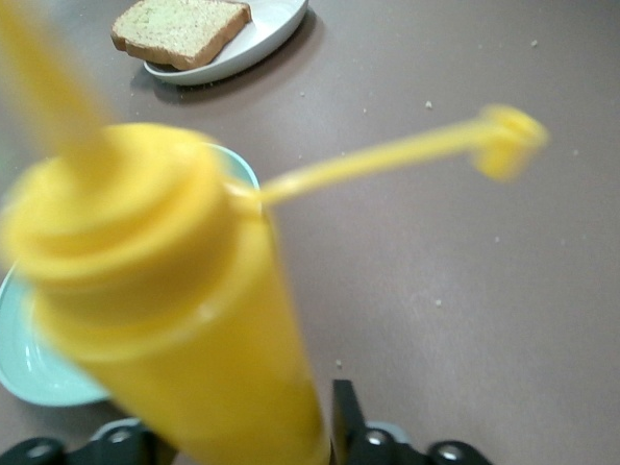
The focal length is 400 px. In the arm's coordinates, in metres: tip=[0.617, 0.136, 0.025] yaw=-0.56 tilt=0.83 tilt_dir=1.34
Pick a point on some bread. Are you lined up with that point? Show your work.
Bread: pixel (180, 33)
Where the gripper would land, going straight down: (262, 398)
Gap right in the picture ≈ -0.108 m
Gap up in the picture ≈ 0.408 m
Picture right, in the arm's axes = (cos(yaw), sin(yaw)) = (cos(-0.56), sin(-0.56)) = (0.847, -0.531)
Picture up, in the arm's axes = (-sin(yaw), cos(yaw)) = (0.531, 0.847)
Move = gap right · picture right + gap up · picture up = -0.108 · (0.847, -0.531) + 0.408 · (0.531, 0.847) = (0.125, 0.403) m
New position = tip + move = (0.617, 0.136) + (0.125, 0.403) = (0.742, 0.539) m
Distance to move = √(0.125² + 0.403²) = 0.422 m
Lined up (within 0.02 m)? 0.422 ≥ 0.02, so no
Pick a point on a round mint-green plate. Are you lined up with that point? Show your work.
Round mint-green plate: pixel (28, 367)
Where the gripper would land, going straight down: (262, 398)
Gap right in the picture ≈ -0.156 m
Gap up in the picture ≈ 0.040 m
Picture right, in the arm's axes = (cos(yaw), sin(yaw)) = (cos(-0.56), sin(-0.56)) = (0.847, -0.531)
Picture up, in the arm's axes = (-sin(yaw), cos(yaw)) = (0.531, 0.847)
Move = gap right · picture right + gap up · picture up = -0.156 · (0.847, -0.531) + 0.040 · (0.531, 0.847) = (-0.111, 0.117) m
New position = tip + move = (0.617, 0.136) + (-0.111, 0.117) = (0.506, 0.253) m
Distance to move = √((-0.111)² + 0.117²) = 0.161 m
Lined up (within 0.02 m)? 0.161 ≥ 0.02, so no
